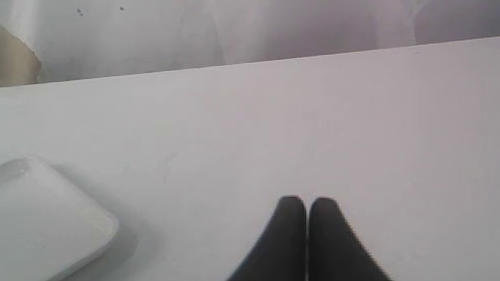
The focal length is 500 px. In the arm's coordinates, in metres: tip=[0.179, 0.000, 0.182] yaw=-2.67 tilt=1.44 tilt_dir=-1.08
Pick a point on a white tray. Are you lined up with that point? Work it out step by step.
White tray: pixel (27, 228)
Going straight down, the gripper lands: below the picture
Gap right in the picture ~ -0.279 m
Gap up in the picture ~ 0.269 m
Picture right, in the arm's axes = (cos(yaw), sin(yaw)) = (cos(-2.67), sin(-2.67)) = (-0.891, -0.454)
Picture up, in the arm's axes = (-sin(yaw), cos(yaw)) = (0.454, -0.891)
Move = gap right * picture right + gap up * picture up = -0.279 * (-0.891, -0.454) + 0.269 * (0.454, -0.891) = (0.371, -0.113) m
Target = tip + move = (0.179, 0.000) + (0.371, -0.113) = (0.550, -0.113) m
Length of the move = sqrt(0.371**2 + (-0.113)**2) = 0.388 m
Lined up (within 0.02 m)? 0.388 >= 0.02, so no
